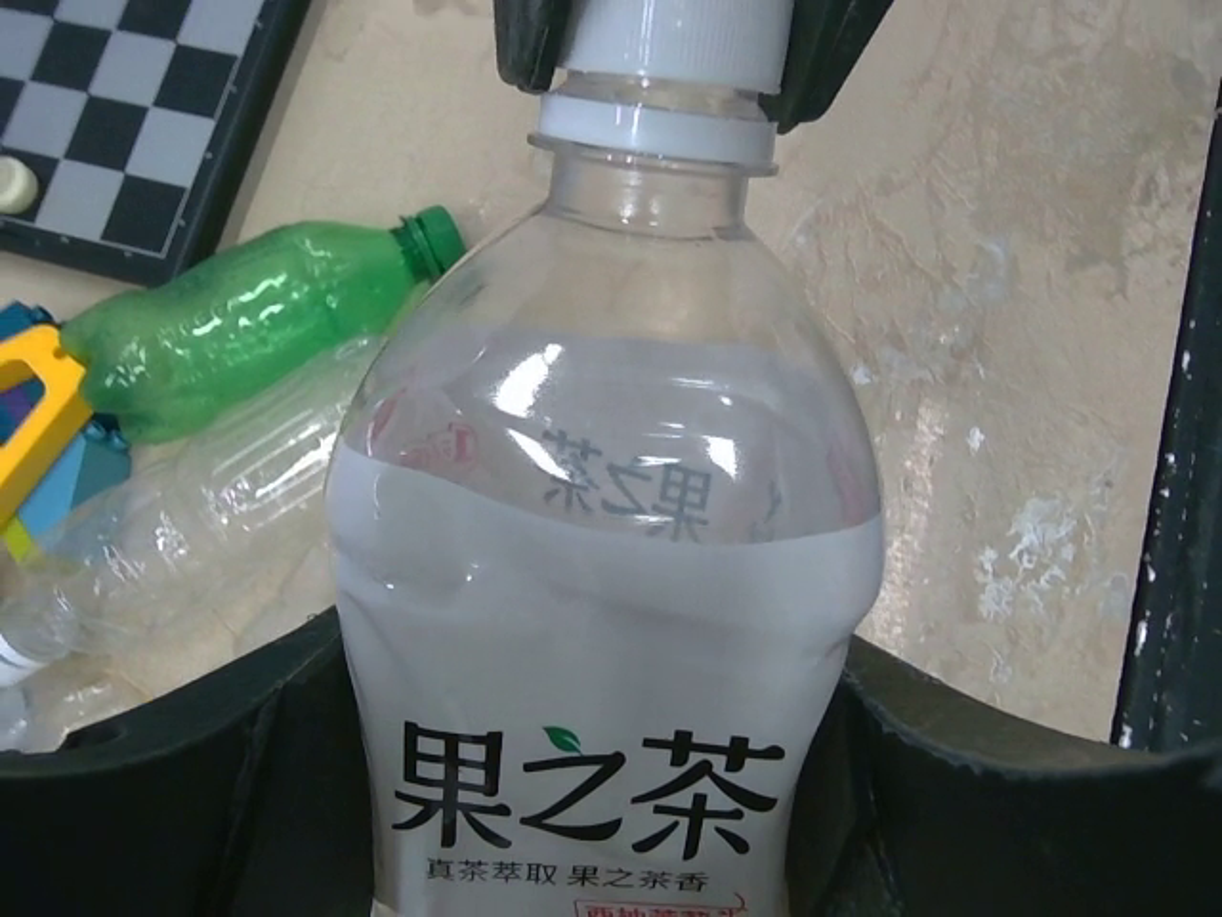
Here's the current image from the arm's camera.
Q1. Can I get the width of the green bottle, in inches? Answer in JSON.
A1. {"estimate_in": 2.1}

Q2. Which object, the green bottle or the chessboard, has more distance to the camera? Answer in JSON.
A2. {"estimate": "chessboard"}

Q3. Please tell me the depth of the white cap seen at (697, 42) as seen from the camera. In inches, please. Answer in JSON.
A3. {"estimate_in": 3.1}

